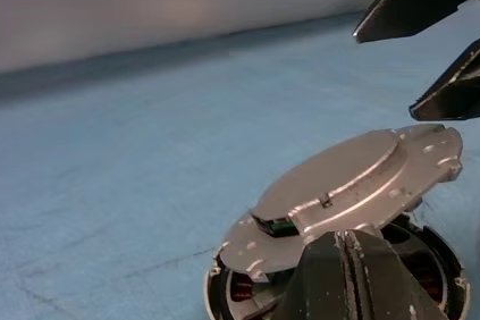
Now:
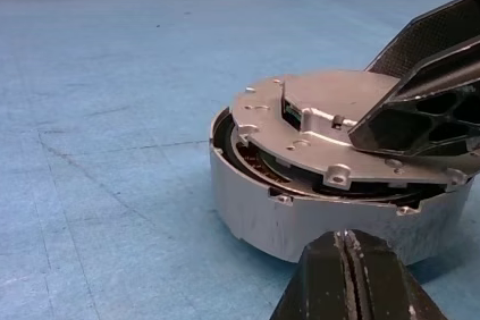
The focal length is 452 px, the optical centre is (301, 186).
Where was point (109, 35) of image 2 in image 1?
[72, 144]
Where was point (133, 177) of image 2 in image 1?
[120, 315]
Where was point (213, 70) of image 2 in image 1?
[180, 170]
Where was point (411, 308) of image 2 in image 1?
on the gripper
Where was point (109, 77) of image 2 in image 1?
[80, 197]
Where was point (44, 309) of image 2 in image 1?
out of view
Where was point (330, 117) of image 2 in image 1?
moved
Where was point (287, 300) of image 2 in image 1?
on the gripper
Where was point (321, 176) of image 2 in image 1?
out of view
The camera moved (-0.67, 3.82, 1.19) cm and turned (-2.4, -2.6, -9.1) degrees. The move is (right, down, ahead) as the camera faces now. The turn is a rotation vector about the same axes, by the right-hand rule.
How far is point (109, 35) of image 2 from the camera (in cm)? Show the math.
Match in image 1: (72, 144)
Lens distortion: small
With the camera's turn undone = (72, 144) rotated by (2.4, 2.6, 9.1) degrees = (107, 92)
Parallax in y = 92 - 35 = 57 px
Pixels from centre = 92 - 186 = -94 px
Depth = (focal length × move down - pixels from centre × move ahead) / parallax = (452 × 3.82 - (-94) × 1.19) / 57 = (1726.64 - (-111.86)) / 57 = 1838.5 / 57 = 32.3 cm
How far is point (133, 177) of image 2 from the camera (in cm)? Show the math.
Match in image 1: (120, 315)
Lens distortion: small
With the camera's turn undone = (120, 315) rotated by (2.4, 2.6, 9.1) degrees = (129, 265)
Parallax in y = 265 - 177 = 88 px
Pixels from centre = 265 - 186 = 79 px
Depth = (focal length × move down - pixels from centre × move ahead) / parallax = (452 × 3.82 - 79 × 1.19) / 88 = (1726.64 - 94.01) / 88 = 1632.63 / 88 = 18.6 cm
